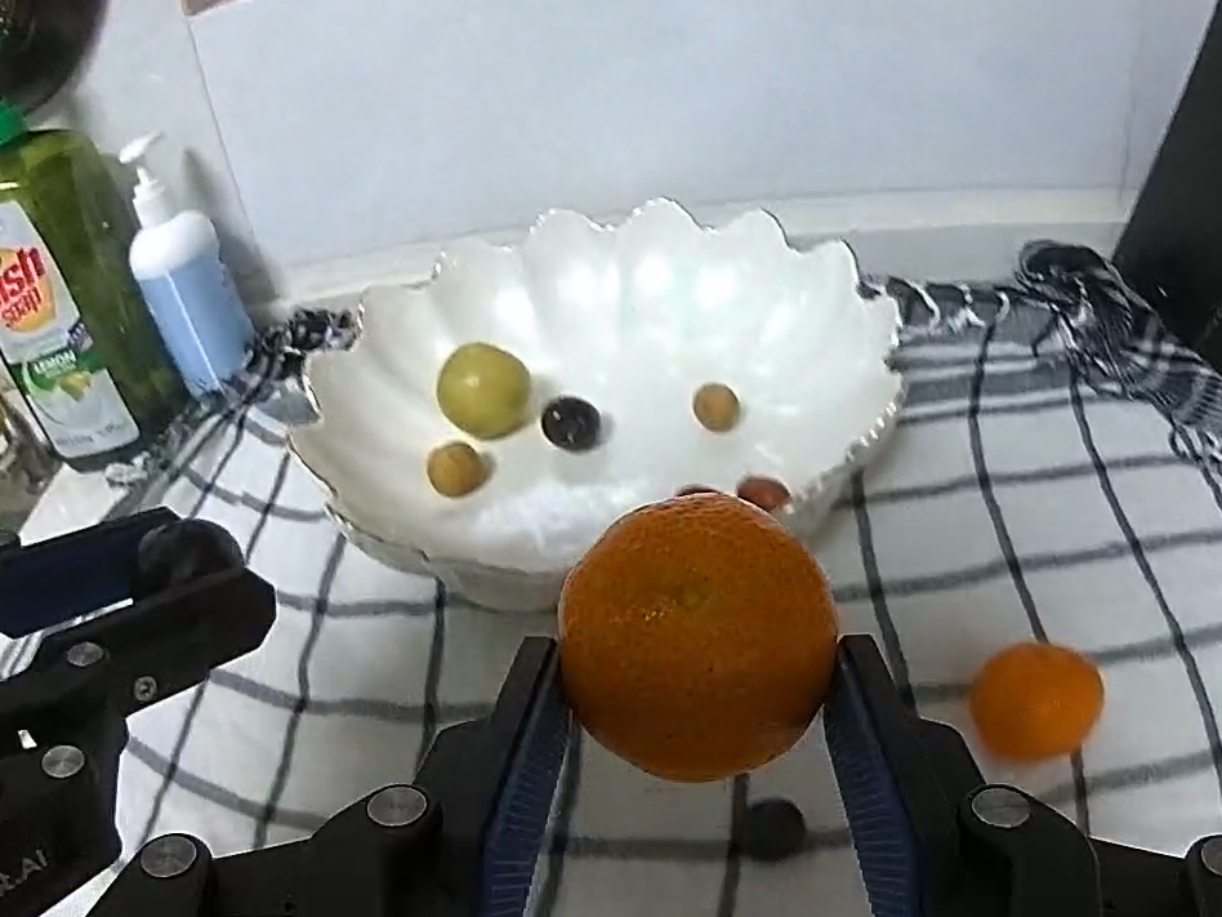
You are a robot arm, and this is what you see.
If an editor dragged the two together until they overlapped, respecting occlusion by depth, which of the orange at (695, 623) or the green dish soap bottle at (43, 227) would get covered?
the green dish soap bottle
Which would a lidar pulse from the camera bounce back from later: the green dish soap bottle at (43, 227) or the orange at (695, 623)?
the green dish soap bottle
An arrow drawn on the photo from the green dish soap bottle at (43, 227) to the orange at (695, 623) points which way horizontally, left or right?
right
Explaining to a person looking back at the camera: is the green dish soap bottle at (43, 227) on their left or right relative to the orange at (695, 623)?
right
